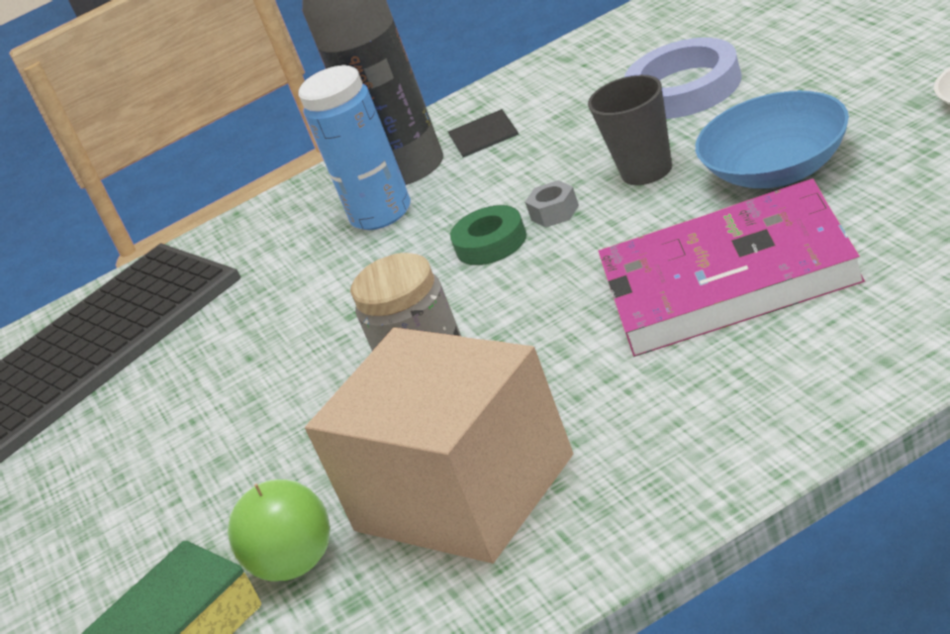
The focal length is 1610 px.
Query: please estimate depth for the jar at x=354, y=148
Result: Around 1.444 m.
Query: I want to know how far the tile at x=483, y=133 is from the camera.
Result: Maybe 1.578 m.
Query: Measure the straight-line distance from the book at x=728, y=266 to the box at x=442, y=442.
Result: About 0.312 m, straight-line.
Query: is the camera less than 0.8 m away from the book at x=728, y=266
Result: No
Query: Distance from camera to the box at x=442, y=442: does it exceed 2 m?
Result: No
Query: Which one is deeper in the image, the spot at pixel x=829, y=281 or the spot at pixel x=435, y=465?
Result: The spot at pixel x=829, y=281 is farther.
Query: Depth of the spot at pixel x=290, y=484 from the viewer?
Result: I'd say 1.117 m.
